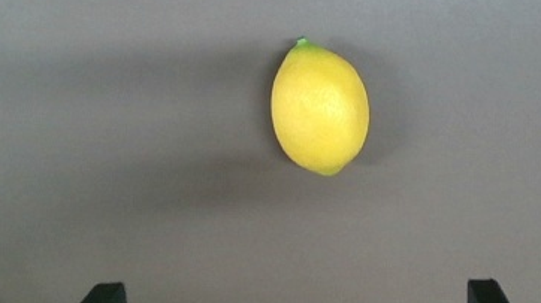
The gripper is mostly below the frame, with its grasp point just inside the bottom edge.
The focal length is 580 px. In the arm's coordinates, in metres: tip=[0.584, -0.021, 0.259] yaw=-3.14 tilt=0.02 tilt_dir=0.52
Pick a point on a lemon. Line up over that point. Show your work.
Lemon: pixel (319, 99)
Going straight down, the gripper lands at: (321, 133)
Offset right in the image ≈ -0.001 m
Offset up in the image ≈ 0.022 m
Image right, in the arm's axes = (cos(yaw), sin(yaw)) = (cos(-3.14), sin(-3.14)) = (-1.000, -0.002)
Image up, in the arm's axes = (-sin(yaw), cos(yaw)) = (0.002, -1.000)
Move = offset right × image right + offset up × image up = -0.001 × (-1.000, -0.002) + 0.022 × (0.002, -1.000) = (0.001, -0.022) m
Target = tip + move = (0.584, -0.021) + (0.001, -0.022) = (0.585, -0.043) m
Distance to move = √(0.001² + (-0.022)²) = 0.022 m
Lined up already (within 0.02 m)? 0.022 ≥ 0.02, so no
